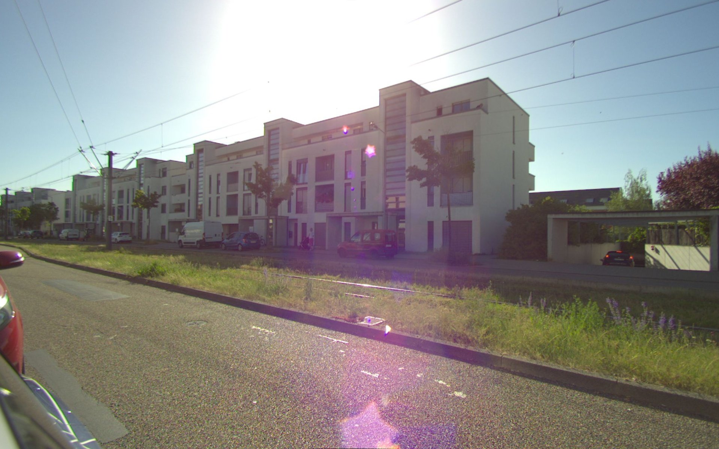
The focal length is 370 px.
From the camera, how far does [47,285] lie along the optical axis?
390 inches

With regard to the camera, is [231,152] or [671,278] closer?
[671,278]

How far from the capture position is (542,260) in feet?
68.2

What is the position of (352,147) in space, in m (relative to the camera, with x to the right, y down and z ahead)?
(-0.09, -6.46, 32.89)

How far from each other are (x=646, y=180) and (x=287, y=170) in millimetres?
46564

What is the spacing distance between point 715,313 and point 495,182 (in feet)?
71.8

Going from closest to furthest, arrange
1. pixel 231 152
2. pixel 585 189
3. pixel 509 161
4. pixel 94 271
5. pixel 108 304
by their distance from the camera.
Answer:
pixel 108 304 → pixel 94 271 → pixel 509 161 → pixel 231 152 → pixel 585 189

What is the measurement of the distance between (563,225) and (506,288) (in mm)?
14601

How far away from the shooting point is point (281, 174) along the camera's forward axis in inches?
1535

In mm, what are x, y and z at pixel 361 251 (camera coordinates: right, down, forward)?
(452, 1622, 22208)

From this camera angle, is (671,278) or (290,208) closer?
(671,278)

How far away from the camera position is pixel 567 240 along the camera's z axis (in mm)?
22137

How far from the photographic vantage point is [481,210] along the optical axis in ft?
83.9

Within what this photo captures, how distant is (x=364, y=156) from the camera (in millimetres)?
32231

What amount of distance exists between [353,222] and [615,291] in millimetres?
23826

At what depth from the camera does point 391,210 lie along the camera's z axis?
99.8 feet

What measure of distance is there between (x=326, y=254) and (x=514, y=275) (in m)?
15.3

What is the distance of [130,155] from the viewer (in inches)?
1104

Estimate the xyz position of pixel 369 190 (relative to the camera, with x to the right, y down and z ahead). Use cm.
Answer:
(128, -271, 3166)

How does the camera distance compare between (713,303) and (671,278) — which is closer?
(713,303)

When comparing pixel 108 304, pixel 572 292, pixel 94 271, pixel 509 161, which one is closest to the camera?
pixel 108 304

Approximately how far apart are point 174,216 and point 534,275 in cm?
5512

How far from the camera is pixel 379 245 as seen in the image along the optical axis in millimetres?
21456
